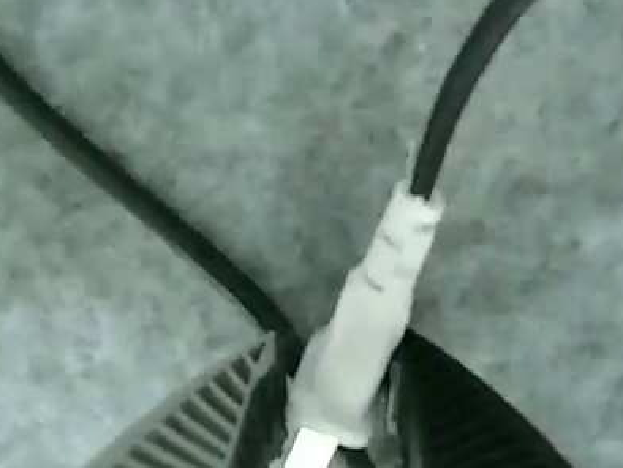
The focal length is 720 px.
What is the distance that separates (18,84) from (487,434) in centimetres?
10.2

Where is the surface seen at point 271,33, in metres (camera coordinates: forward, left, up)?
(0.135, 0.007, 0.037)

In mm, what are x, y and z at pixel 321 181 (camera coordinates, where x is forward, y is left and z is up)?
(147, -2, 11)

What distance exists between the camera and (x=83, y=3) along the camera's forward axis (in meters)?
0.134

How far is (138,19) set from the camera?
0.134 m

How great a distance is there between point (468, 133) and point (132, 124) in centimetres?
6.5

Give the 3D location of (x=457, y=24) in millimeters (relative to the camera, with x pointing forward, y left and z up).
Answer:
(134, -27, 39)

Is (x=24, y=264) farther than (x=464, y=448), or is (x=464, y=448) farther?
(x=24, y=264)

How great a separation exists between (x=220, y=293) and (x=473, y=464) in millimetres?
71

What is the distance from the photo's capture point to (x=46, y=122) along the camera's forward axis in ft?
0.446

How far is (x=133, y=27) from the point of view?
0.135 m

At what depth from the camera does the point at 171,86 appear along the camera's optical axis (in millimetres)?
139

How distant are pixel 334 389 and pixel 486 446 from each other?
32 mm

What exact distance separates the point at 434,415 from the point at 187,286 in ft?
0.210

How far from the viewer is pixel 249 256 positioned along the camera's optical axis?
15.4cm

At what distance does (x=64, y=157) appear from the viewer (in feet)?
0.455

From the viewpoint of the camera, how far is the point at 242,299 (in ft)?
0.487

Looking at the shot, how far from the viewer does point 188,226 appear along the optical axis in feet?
0.473

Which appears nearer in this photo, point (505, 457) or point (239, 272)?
point (505, 457)

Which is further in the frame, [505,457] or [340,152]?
[340,152]
